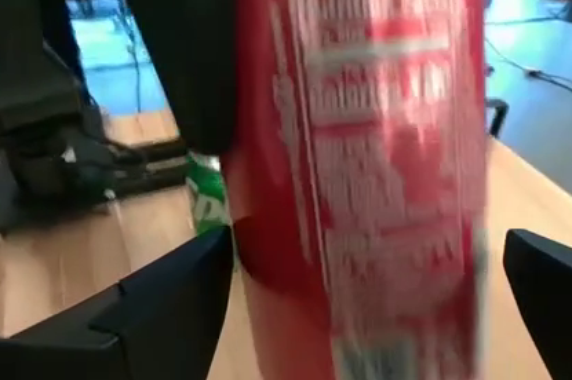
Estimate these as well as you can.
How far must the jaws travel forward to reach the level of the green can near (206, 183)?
About 23.3 cm
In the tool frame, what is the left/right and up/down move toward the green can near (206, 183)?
Left by 11.6 cm, down by 8.1 cm
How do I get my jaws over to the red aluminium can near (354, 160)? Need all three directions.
Left by 0.7 cm, up by 2.8 cm, back by 1.8 cm
